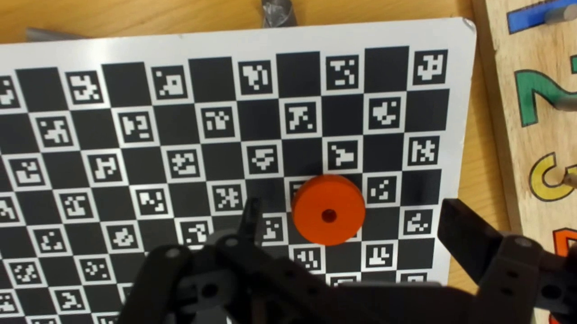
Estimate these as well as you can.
In this image, the depth of the spot at pixel (430, 140) is roughly 16.3 cm.
The distance from the camera to the spot at pixel (245, 67) is 15.2 cm.
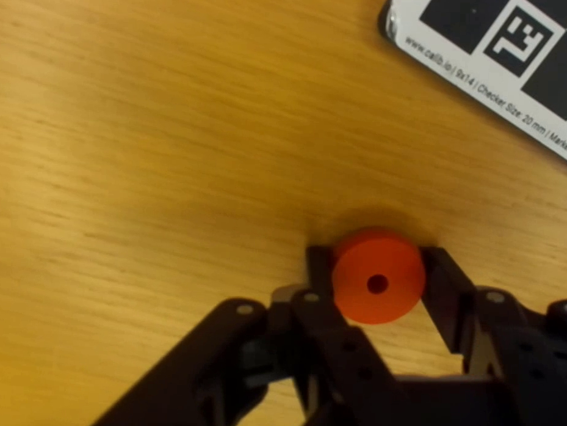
In this image, the depth of the spot at pixel (50, 35) is roughly 13.8 cm.
The distance from the camera to the spot at pixel (231, 161) is 15.3 cm.
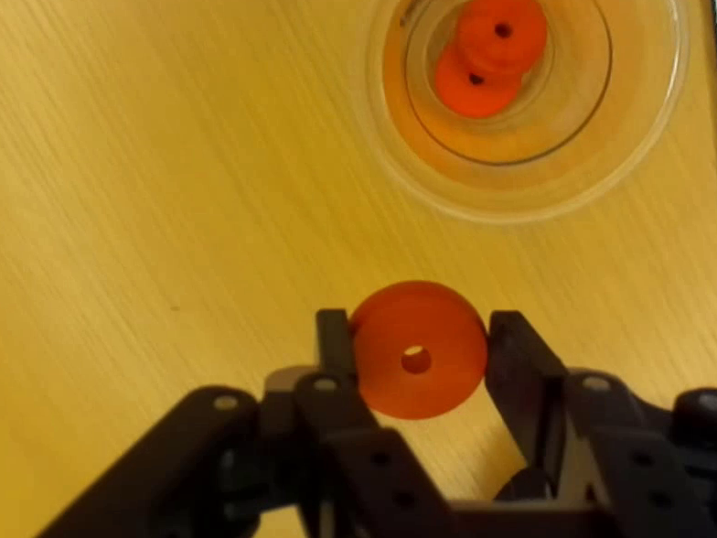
In this image, the depth of the spot at pixel (516, 277) is roughly 33.5 cm.
The distance from the camera to the spot at pixel (324, 185) is 33.1 cm.
